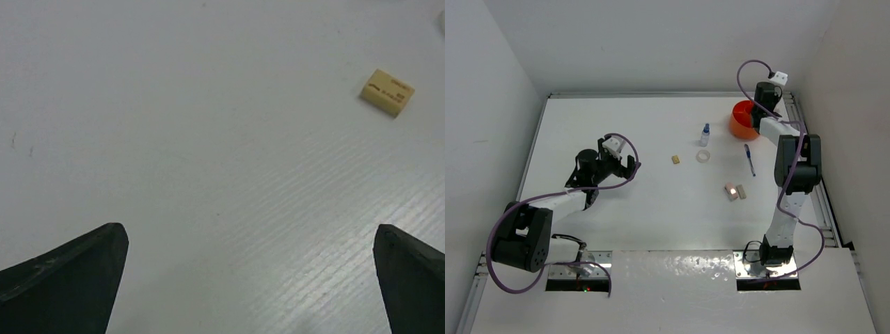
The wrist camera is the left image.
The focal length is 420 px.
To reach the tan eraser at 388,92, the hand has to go right.
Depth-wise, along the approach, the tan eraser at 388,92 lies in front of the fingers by 6 inches.
